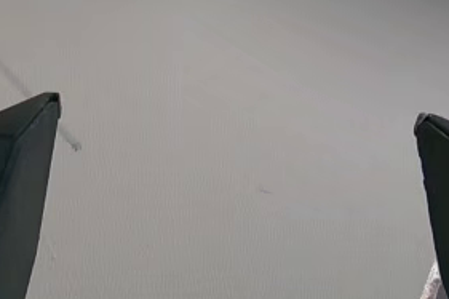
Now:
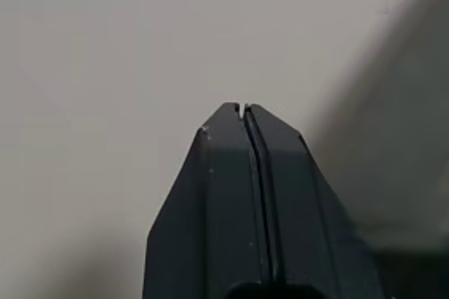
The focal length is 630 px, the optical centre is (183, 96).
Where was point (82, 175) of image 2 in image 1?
out of view
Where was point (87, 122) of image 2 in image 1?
out of view
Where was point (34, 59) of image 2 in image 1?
out of view
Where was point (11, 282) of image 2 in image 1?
out of view
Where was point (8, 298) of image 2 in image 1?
out of view
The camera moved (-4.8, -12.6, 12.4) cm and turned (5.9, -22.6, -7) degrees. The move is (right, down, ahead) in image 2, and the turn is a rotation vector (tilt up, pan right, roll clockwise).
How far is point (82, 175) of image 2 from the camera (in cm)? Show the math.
Same point in image 1: out of view, so can't triangulate
Depth ≈ 16.3 cm
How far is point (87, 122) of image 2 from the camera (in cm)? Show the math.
Same point in image 1: out of view, so can't triangulate
Depth ≈ 17.4 cm
